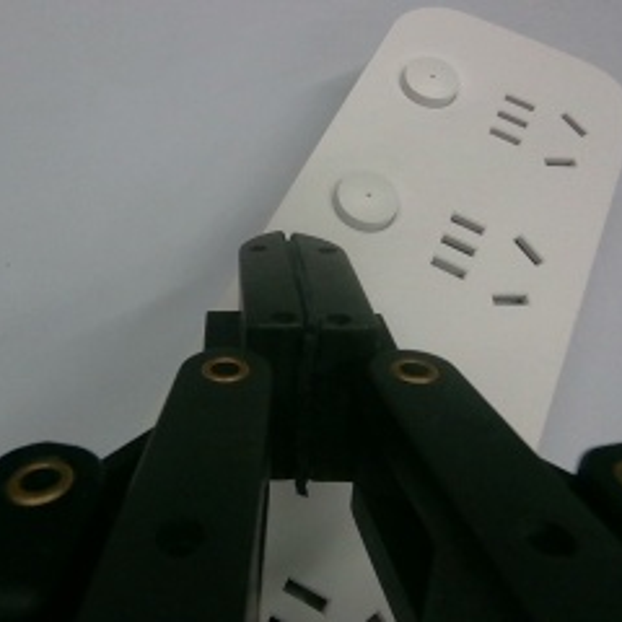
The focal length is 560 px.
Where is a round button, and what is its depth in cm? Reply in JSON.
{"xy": [428, 79], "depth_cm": 14.4}
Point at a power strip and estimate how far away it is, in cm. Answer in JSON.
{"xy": [457, 180], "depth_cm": 13.4}
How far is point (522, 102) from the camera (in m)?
0.145
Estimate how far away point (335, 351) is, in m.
0.082
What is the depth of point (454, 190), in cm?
13.3
